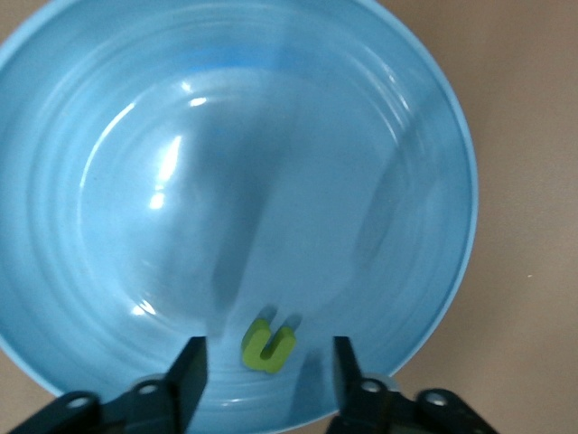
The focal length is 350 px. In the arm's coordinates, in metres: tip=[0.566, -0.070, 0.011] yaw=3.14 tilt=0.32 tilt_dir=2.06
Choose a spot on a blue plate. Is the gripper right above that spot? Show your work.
Blue plate: at (219, 165)
Where the gripper would land: (268, 344)
Gap right in the image ≈ -0.015 m
Gap up in the image ≈ 0.087 m
Image right, in the arm's axes = (cos(yaw), sin(yaw)) = (cos(3.14), sin(3.14)) = (-1.000, 0.002)
Image up, in the arm's axes = (-sin(yaw), cos(yaw)) = (-0.002, -1.000)
Move = gap right * image right + gap up * image up = -0.015 * (-1.000, 0.002) + 0.087 * (-0.002, -1.000) = (0.015, -0.087) m
Goal = tip + move = (0.566, -0.070) + (0.015, -0.087) = (0.581, -0.157) m
Distance to move = sqrt(0.015^2 + (-0.087)^2) = 0.088 m
Lined up (within 0.02 m)? 0.088 >= 0.02, so no
